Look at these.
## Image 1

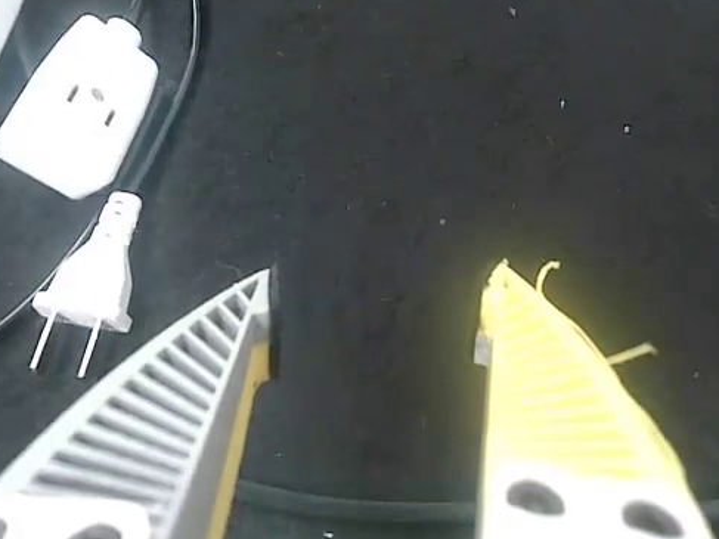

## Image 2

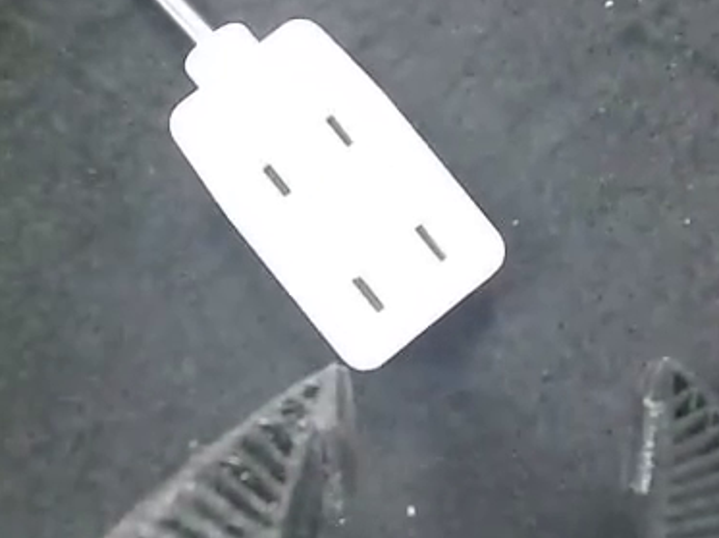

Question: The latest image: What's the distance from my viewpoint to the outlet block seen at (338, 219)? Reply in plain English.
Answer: Roughly 12.9 cm.

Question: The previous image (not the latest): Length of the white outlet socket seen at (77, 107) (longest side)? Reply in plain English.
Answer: That's around 5.9 cm.

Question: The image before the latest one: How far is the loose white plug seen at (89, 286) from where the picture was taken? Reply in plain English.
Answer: Roughly 17.7 cm.

